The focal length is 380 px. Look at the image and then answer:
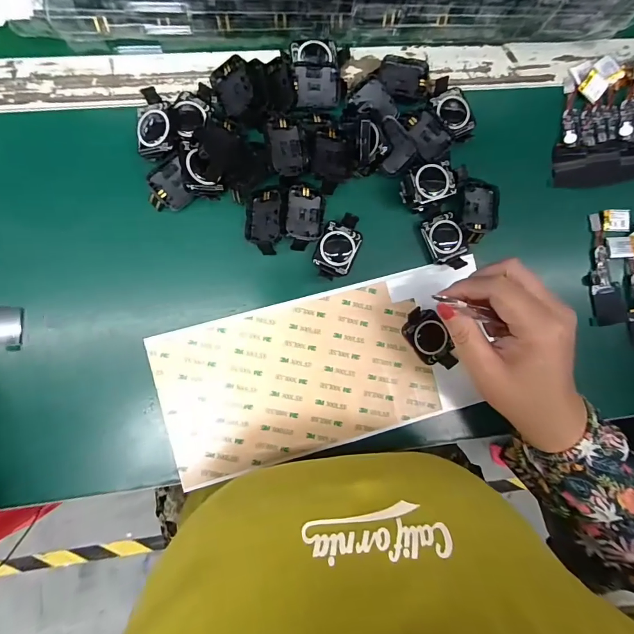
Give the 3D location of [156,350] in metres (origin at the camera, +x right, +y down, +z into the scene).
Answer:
(-0.127, 0.026, 0.297)

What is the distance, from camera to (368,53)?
1.029 ft

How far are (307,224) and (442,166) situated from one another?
11.8cm

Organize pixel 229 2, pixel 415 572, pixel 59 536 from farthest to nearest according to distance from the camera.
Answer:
pixel 59 536 > pixel 229 2 > pixel 415 572

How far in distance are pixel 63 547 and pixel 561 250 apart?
1283 millimetres

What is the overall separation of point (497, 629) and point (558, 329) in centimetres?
15.5

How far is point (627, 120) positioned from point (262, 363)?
384 millimetres

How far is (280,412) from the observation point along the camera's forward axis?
1.018 ft

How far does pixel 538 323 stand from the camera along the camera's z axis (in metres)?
0.221

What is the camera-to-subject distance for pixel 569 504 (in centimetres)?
27.5

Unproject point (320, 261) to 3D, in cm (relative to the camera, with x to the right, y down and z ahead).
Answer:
(0.2, -4.5, 30.5)

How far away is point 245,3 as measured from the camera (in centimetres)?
27.6

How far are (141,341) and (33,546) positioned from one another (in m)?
1.049

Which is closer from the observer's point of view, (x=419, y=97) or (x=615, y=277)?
(x=419, y=97)

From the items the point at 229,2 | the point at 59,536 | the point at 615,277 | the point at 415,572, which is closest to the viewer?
the point at 415,572

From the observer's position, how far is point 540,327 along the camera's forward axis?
220 millimetres

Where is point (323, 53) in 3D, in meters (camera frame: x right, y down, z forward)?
(0.005, -0.223, 0.309)

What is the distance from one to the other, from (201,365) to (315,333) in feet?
0.310

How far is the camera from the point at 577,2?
0.290 meters

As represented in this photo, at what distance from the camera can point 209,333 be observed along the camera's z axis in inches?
11.88

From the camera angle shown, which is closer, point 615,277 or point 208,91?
point 208,91

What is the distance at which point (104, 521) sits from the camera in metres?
1.059

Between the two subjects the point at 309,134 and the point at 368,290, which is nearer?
the point at 309,134
